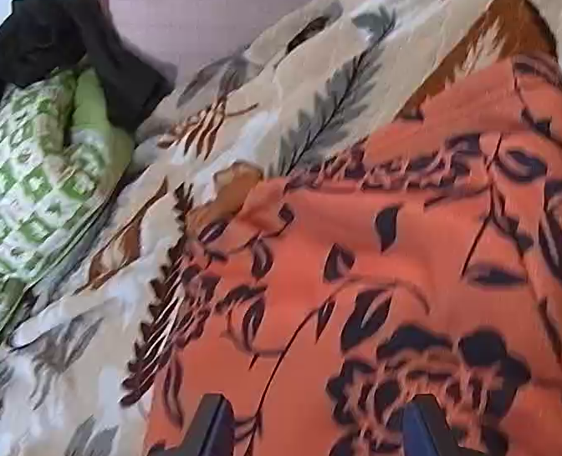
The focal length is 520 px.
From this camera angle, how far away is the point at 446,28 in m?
0.32

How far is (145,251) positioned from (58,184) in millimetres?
151

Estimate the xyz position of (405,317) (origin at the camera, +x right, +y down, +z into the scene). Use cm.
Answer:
(4.4, 3.2, 17.7)

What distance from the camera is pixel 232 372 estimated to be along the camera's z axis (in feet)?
0.74

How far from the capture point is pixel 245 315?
0.25 meters

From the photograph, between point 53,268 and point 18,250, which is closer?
point 18,250

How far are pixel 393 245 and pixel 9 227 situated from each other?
1.792 ft

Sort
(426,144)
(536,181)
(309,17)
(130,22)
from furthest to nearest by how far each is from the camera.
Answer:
(130,22), (309,17), (426,144), (536,181)

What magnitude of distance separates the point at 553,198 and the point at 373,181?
0.312ft

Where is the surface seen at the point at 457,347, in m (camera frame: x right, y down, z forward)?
(0.055, 0.037, 0.152)

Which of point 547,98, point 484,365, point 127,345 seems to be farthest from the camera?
point 127,345

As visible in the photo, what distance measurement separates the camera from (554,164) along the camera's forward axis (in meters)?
0.17

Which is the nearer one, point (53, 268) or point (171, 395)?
point (171, 395)

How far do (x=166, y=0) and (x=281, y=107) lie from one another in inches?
9.46

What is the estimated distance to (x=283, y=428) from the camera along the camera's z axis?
0.19 m

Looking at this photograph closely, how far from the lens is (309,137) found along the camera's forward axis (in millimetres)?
383

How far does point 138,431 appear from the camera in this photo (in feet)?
1.16

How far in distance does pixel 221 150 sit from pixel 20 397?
42.5cm

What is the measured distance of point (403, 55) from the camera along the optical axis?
1.133 feet

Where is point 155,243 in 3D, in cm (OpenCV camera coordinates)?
(-12.2, 1.4, 49.3)

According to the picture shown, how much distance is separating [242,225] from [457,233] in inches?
6.15

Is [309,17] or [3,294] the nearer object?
[309,17]

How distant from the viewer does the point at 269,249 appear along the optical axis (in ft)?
0.94
